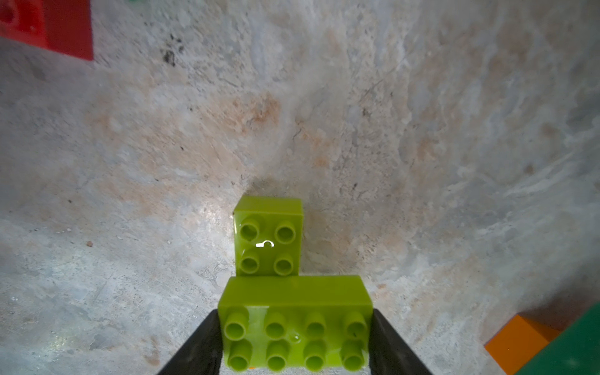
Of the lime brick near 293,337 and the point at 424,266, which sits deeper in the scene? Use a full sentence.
Of the lime brick near 293,337 and the point at 424,266, the camera is farther from the point at 424,266.
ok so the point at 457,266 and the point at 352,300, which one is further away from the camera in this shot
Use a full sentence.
Seen from the camera, of the point at 457,266 and the point at 352,300 the further one is the point at 457,266.
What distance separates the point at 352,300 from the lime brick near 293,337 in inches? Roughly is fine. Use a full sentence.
Between the point at 352,300 and the lime brick near 293,337, the distance is 1 in.
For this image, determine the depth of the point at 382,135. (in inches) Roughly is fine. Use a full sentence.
Looking through the camera, the point at 382,135 is about 4 in away.
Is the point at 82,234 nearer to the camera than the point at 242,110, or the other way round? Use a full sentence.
The point at 242,110 and the point at 82,234 differ in depth, and the closer of them is the point at 242,110.
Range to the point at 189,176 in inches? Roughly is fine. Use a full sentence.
The point at 189,176 sits 4 in from the camera.
